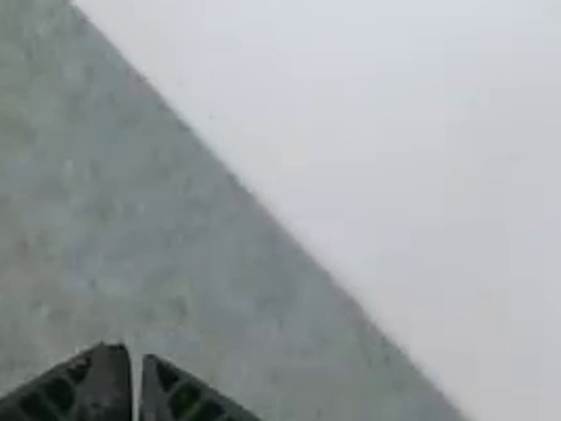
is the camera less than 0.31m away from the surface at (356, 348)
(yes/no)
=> no
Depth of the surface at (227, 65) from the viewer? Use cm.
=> 50.7cm
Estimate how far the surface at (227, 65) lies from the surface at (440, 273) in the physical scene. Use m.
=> 0.164m
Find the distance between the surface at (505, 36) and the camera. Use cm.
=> 43.9cm
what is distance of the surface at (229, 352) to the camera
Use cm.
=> 48.8cm
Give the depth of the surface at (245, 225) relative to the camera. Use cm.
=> 53.3cm
